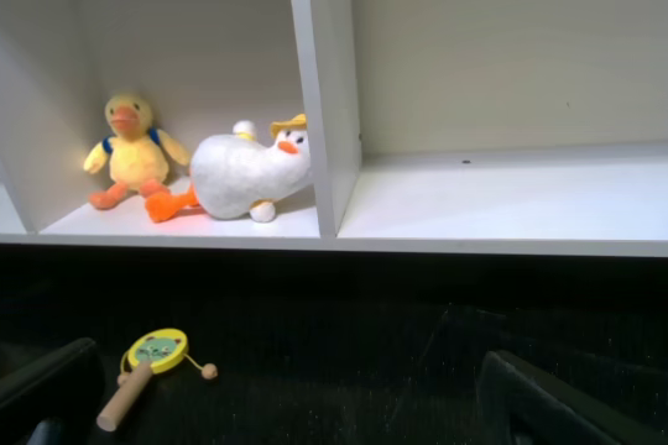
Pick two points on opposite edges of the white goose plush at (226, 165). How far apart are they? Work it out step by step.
Real size ≈ 7.4 cm
Endpoints: (223, 135), (232, 218)
Size in pixels = √((232 - 223)² + (218 - 135)²) = 83 px
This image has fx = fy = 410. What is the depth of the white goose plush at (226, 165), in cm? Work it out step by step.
Distance = focal length · real size / size in pixels = 410 · 7.4 / 83 = 36.6 cm
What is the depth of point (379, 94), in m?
0.46
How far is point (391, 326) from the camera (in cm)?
35.3
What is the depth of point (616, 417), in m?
0.07
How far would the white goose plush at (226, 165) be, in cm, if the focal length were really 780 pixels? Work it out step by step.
Distance = focal length · real size / size in pixels = 780 · 7.4 / 83 = 69.5 cm
